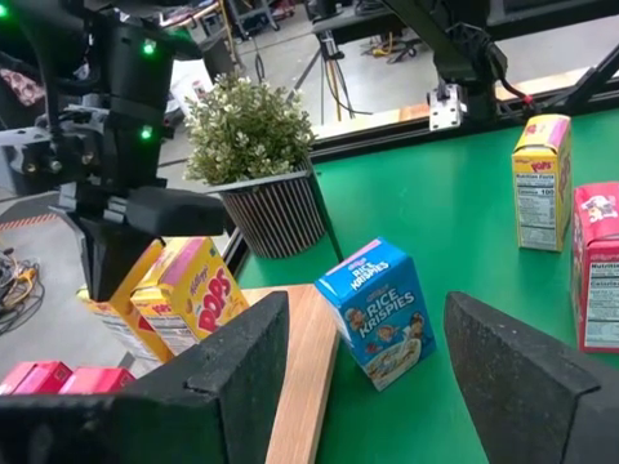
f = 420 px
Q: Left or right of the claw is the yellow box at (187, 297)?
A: left
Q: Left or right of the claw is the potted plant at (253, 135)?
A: left
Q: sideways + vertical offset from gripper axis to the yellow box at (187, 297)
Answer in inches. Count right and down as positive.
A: [-4.9, 4.1]
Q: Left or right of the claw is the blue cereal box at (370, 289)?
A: right
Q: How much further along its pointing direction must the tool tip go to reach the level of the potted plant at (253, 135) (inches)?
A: 15.9
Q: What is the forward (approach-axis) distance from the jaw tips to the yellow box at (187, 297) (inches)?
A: 7.8
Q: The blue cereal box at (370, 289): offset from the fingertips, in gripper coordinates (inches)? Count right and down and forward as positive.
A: [0.8, 3.7, 7.6]
